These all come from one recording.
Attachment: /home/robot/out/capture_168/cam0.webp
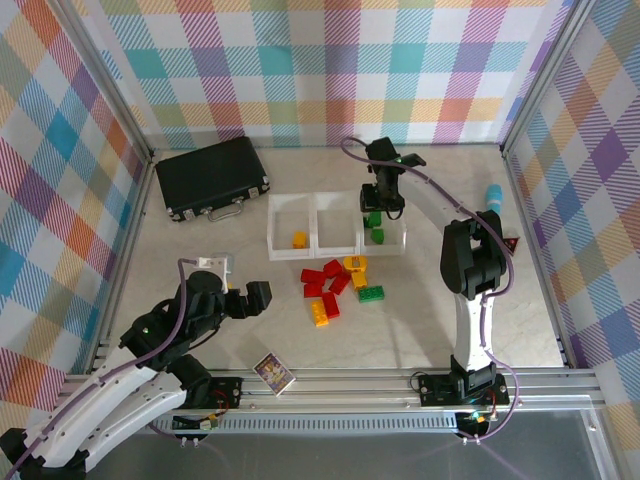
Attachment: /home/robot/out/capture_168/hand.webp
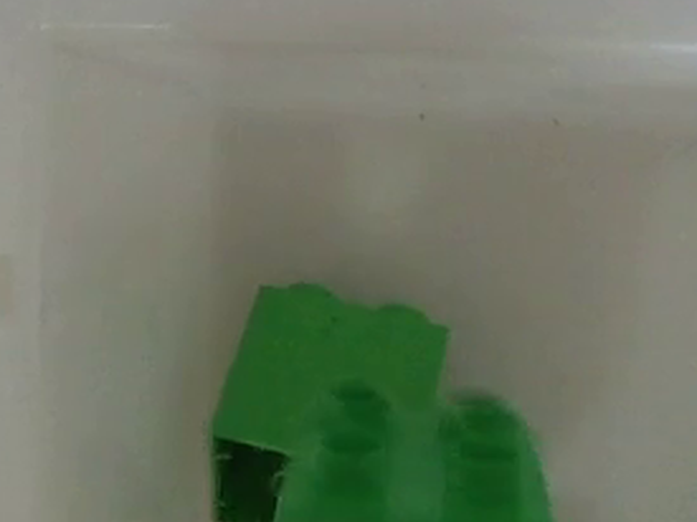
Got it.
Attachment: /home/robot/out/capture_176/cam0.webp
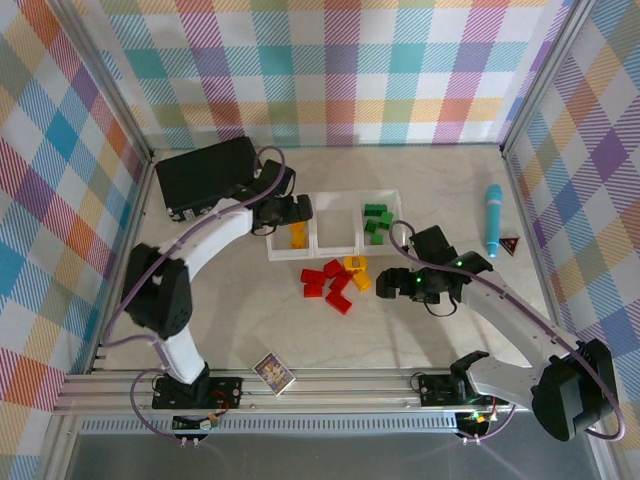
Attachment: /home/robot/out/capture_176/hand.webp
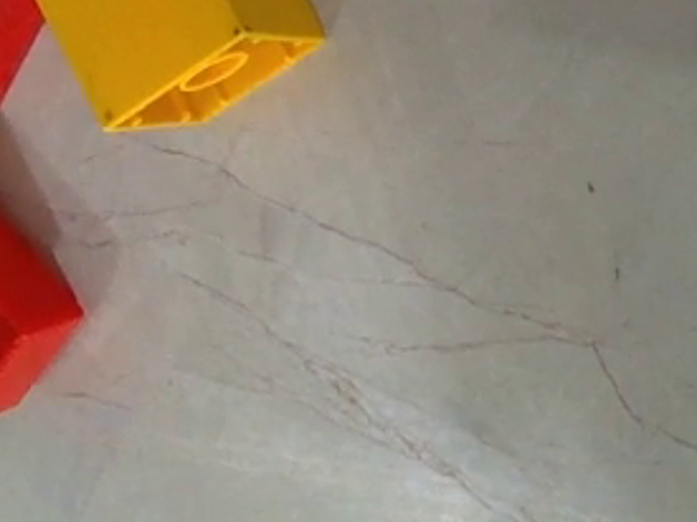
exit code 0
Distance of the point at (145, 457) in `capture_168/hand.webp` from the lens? 5.3 inches
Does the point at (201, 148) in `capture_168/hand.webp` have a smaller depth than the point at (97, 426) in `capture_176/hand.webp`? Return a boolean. true
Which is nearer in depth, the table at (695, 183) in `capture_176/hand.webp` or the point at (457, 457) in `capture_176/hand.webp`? the table at (695, 183) in `capture_176/hand.webp`
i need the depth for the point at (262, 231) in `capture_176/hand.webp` 7.7 inches
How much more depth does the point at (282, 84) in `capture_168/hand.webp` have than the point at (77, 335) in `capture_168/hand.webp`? 2.2 inches
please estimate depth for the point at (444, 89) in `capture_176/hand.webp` 6.9 inches
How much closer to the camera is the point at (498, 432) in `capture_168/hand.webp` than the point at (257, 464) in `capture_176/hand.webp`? 3.1 inches
